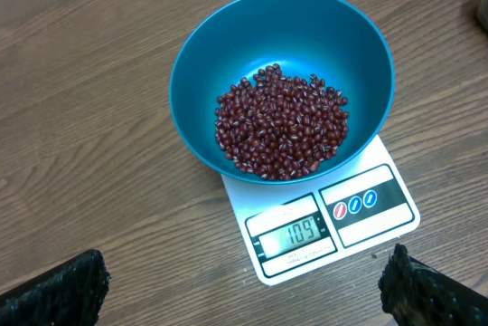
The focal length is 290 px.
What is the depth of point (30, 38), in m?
0.421
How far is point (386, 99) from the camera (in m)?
0.206
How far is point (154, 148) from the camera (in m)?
0.333
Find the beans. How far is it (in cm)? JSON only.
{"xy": [282, 118], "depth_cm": 25.7}
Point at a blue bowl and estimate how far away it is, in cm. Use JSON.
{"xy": [194, 81], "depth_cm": 25.9}
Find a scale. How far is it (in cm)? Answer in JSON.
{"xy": [368, 204], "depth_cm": 26.2}
